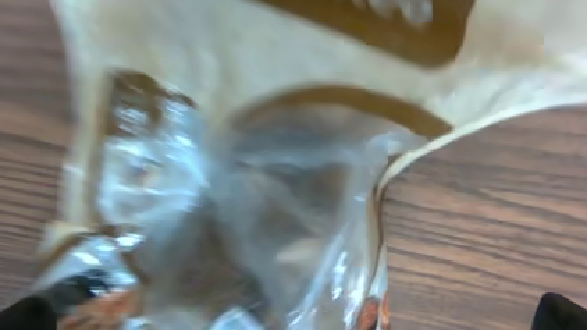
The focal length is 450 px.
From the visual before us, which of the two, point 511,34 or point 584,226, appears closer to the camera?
point 511,34

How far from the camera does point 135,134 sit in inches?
5.80

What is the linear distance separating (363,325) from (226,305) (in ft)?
0.15

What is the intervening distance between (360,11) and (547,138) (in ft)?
0.27

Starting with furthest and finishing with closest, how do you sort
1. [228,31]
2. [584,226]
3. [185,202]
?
1. [584,226]
2. [185,202]
3. [228,31]

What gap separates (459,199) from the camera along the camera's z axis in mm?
171

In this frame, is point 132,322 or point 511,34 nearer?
point 511,34

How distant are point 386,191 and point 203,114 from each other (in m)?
0.07

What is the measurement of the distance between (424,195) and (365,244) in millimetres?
43

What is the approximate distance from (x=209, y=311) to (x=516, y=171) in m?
0.12

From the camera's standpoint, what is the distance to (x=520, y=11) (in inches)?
5.35

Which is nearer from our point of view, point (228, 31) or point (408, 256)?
point (228, 31)

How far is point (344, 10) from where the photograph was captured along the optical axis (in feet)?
0.44

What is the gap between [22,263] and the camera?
0.608 ft

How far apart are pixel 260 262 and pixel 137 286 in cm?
5.3

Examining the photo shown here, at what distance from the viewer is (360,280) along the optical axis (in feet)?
0.47

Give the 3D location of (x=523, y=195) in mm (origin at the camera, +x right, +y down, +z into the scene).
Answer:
(86, 11, 171)

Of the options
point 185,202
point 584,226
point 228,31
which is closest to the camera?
point 228,31

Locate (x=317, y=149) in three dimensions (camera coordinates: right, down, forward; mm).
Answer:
(7, -5, 141)

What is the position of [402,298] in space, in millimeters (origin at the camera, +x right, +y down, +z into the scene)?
(47, 58, 198)

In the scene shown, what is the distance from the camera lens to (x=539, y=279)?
19.3cm

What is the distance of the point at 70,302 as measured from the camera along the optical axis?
0.17 meters

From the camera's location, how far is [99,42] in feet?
0.45
